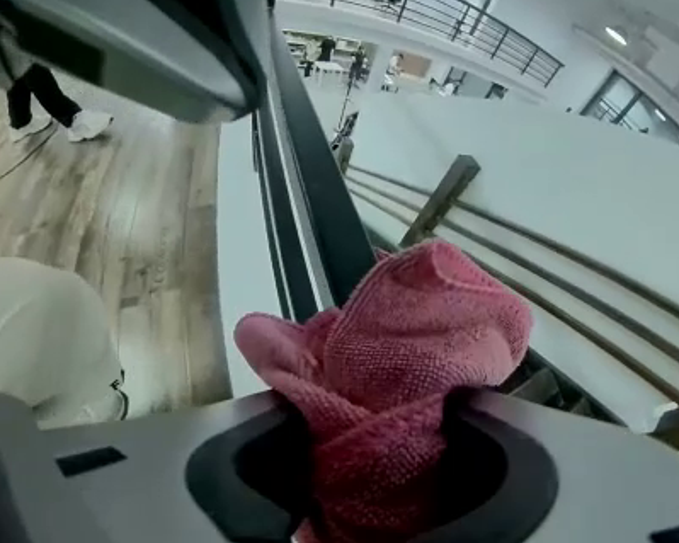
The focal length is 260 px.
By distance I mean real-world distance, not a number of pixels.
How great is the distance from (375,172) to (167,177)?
2735mm

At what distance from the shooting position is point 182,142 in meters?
1.069

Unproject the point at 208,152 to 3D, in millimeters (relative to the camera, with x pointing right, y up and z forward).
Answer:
(-605, 525, 1060)

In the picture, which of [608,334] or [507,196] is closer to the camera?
[608,334]

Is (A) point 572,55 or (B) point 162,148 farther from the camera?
(A) point 572,55

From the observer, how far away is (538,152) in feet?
4.042

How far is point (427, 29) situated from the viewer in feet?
12.521

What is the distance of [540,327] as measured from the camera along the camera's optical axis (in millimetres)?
1362

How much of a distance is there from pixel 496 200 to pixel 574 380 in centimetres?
130.6

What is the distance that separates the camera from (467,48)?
13.640 ft

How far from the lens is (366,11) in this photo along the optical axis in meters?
3.504

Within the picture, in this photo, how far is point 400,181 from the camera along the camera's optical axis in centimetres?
272.4

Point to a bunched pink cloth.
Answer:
[405,351]

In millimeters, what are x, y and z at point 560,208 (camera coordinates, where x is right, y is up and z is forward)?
(1285, 354, 1166)

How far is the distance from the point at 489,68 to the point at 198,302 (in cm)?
716.6

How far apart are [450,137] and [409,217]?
0.971 metres

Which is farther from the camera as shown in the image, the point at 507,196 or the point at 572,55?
the point at 572,55

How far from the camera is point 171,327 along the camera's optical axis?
683 millimetres
